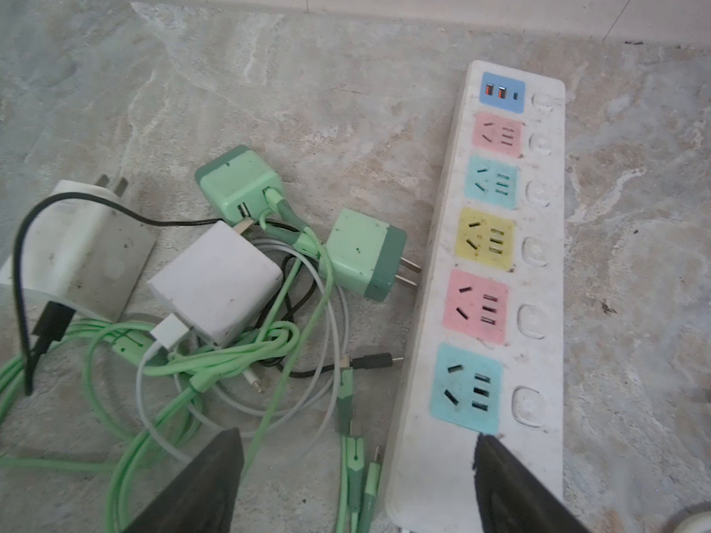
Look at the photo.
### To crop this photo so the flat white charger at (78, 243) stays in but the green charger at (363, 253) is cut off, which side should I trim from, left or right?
right

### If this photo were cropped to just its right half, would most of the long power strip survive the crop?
yes

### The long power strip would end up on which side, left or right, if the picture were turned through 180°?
left

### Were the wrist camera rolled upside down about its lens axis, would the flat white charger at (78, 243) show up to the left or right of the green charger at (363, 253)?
right

